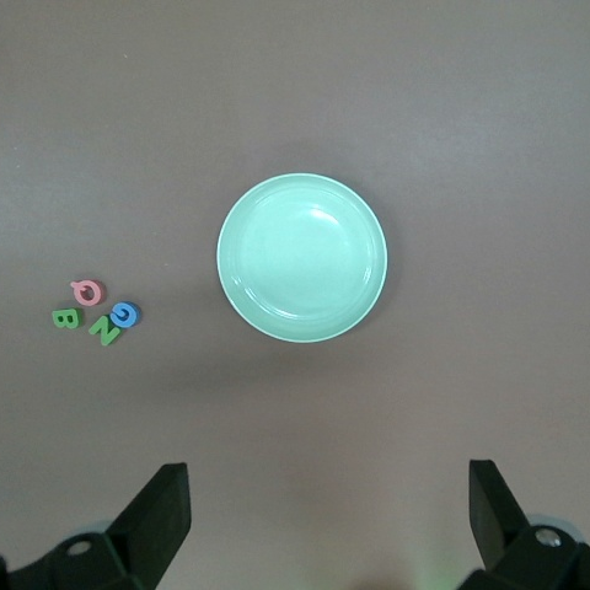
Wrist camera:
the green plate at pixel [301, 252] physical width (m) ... 0.20
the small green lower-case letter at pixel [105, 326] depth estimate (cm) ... 59
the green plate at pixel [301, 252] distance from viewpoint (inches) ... 23
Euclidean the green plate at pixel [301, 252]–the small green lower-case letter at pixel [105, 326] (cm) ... 26
